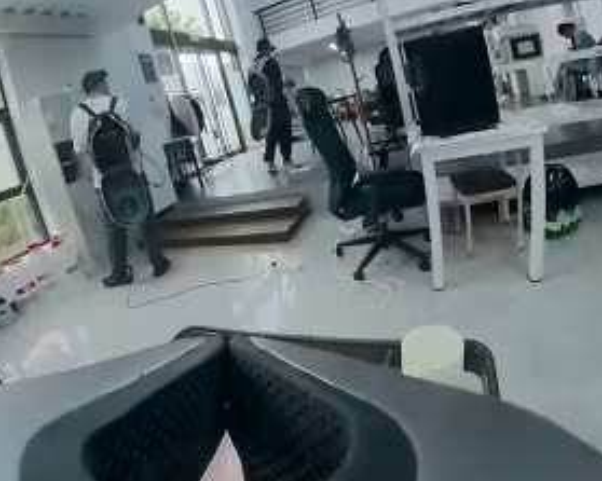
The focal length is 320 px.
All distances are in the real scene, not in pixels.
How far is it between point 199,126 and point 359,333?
4.12m

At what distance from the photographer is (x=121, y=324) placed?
1937 mm

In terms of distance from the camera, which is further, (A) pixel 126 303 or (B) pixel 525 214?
(A) pixel 126 303

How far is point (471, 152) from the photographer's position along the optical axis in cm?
136.1

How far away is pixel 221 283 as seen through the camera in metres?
2.23

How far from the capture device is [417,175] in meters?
1.93

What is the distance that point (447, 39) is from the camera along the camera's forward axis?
1.26m

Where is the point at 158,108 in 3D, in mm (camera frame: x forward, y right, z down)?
(4015, -1975, -1834)

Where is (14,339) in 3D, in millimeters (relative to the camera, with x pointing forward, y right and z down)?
(1855, -2067, 849)

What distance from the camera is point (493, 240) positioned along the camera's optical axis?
1940 mm

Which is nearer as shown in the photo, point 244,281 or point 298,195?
point 244,281

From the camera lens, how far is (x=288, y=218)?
9.394 feet

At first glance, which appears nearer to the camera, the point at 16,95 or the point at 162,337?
the point at 162,337

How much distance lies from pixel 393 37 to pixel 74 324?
2.95m

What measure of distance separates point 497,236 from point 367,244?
830mm

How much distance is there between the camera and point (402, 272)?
190.1cm

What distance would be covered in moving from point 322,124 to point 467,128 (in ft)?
2.61

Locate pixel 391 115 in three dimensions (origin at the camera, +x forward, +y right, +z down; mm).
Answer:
(3194, 963, -1245)

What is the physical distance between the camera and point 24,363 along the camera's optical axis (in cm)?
159.9

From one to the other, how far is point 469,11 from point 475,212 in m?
1.34

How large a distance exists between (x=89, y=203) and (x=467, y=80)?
9.908 feet
